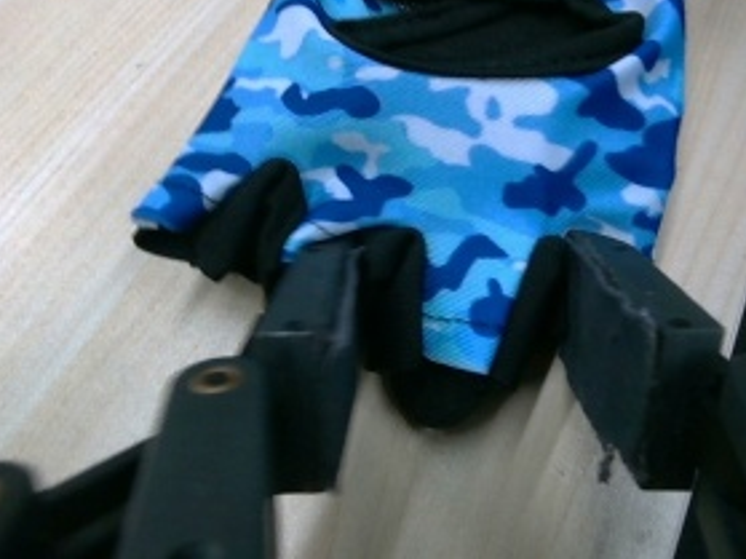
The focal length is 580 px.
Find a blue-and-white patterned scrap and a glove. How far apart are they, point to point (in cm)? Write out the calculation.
Blue-and-white patterned scrap: pixel (493, 164), depth ~ 11.1 cm
Glove: pixel (442, 124), depth ~ 11.2 cm
Difference in the image plane ~ 1.2 cm
Depth difference = 11.2 - 11.1 = 0.1 cm
Distance = sqrt(difference in the image plane**2 + depth difference**2) = sqrt(1.2**2 + 0.1**2) = 1.2 cm
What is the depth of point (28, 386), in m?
0.107
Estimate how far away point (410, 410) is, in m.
0.103
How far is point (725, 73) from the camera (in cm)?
14.1
